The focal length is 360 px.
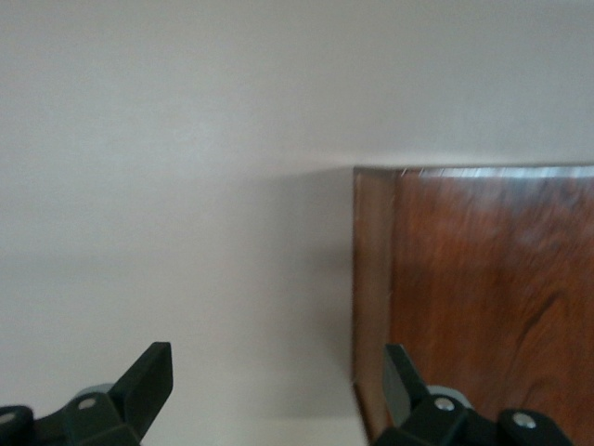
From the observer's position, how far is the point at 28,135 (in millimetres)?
507

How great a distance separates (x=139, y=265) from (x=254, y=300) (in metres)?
0.182

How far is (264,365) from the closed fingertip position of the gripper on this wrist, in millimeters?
440

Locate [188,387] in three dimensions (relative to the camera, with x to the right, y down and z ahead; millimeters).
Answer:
(-179, 260, 578)

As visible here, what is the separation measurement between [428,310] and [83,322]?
0.514 metres

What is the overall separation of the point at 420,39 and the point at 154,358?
520 mm

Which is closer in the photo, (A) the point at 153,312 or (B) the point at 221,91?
(B) the point at 221,91

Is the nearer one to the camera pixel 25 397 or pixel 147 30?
pixel 147 30

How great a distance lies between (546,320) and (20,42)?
715 mm

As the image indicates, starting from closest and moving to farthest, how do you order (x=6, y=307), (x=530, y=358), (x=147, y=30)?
1. (x=530, y=358)
2. (x=147, y=30)
3. (x=6, y=307)

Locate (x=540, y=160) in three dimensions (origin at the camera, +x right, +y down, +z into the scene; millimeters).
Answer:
(351, -97, 520)

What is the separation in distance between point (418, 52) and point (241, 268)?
15.62 inches

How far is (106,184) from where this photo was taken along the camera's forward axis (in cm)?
52.0

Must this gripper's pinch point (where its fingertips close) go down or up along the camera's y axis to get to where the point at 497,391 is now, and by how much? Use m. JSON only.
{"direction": "down", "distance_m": 0.098}

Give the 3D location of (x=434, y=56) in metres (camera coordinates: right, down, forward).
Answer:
(0.187, -0.236, 0.495)

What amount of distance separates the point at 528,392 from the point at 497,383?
1.29 inches

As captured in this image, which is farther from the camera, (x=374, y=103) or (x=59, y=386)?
(x=59, y=386)

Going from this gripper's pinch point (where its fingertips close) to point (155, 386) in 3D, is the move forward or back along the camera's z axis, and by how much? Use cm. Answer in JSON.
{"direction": "back", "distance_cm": 3.0}

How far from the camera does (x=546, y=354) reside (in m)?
0.341

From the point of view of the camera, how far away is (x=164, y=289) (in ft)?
1.799

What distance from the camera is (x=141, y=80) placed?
1.629ft

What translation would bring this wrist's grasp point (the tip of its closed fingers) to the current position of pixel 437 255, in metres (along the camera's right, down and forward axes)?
(0.134, -0.037, 0.159)

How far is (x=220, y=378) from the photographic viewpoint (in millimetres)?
576

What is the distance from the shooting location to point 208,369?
57.3cm

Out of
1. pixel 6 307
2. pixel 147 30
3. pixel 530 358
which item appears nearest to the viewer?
pixel 530 358

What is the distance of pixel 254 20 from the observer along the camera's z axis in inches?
19.11

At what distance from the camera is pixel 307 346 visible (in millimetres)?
567
